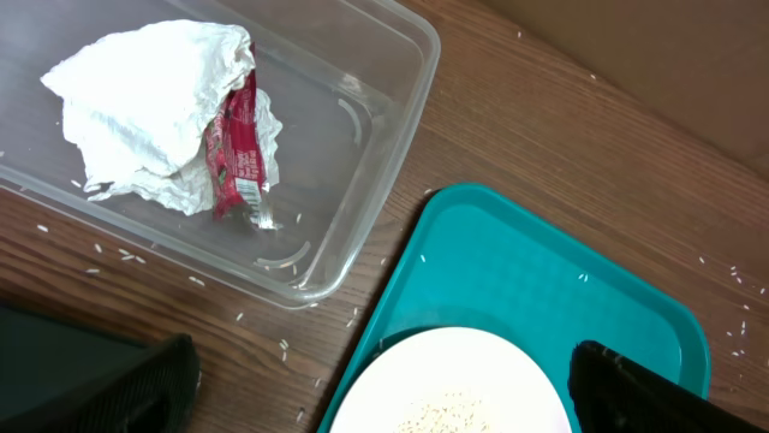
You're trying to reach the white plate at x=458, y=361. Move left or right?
Right.

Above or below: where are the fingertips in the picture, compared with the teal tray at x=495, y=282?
Below.

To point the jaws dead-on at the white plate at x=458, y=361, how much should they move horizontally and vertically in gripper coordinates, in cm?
Right by 5.4 centimeters, down by 15.1 centimeters.

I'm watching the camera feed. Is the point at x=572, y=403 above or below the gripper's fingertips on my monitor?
Below.

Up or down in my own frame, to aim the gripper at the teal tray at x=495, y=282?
Down.

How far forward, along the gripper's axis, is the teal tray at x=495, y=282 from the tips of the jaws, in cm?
19.9 centimeters.

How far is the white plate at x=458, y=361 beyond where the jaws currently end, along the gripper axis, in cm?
14.2 centimeters.

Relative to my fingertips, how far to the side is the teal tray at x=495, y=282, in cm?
Right by 9.2 centimeters.

